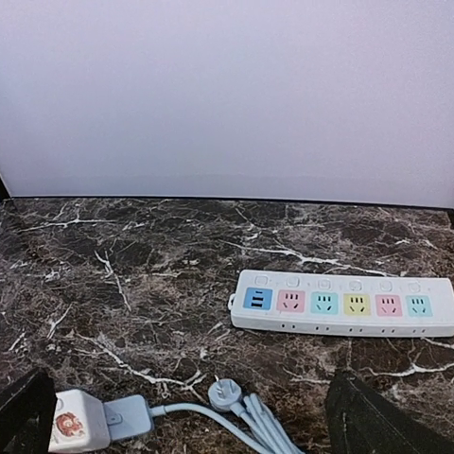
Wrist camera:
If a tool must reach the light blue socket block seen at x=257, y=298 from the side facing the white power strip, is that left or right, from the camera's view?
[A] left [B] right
[B]
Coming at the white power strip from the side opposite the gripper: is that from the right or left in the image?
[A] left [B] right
[B]
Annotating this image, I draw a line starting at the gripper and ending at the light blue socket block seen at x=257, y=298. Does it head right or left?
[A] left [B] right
[B]
